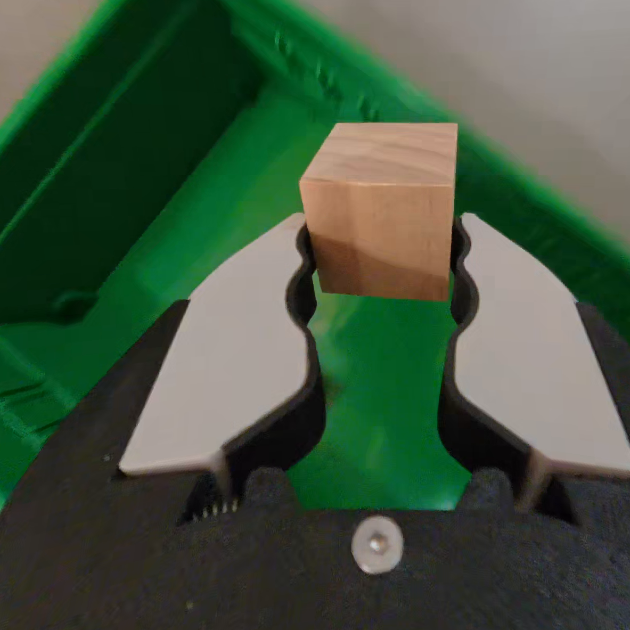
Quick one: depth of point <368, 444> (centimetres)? I'd say 26.1 cm.
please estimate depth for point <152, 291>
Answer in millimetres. About 281 mm.
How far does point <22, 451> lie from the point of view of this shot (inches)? Roughly 8.3 in.
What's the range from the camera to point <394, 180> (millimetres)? The depth is 100 mm.
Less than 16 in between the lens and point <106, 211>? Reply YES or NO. YES.
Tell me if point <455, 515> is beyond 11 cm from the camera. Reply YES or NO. NO.
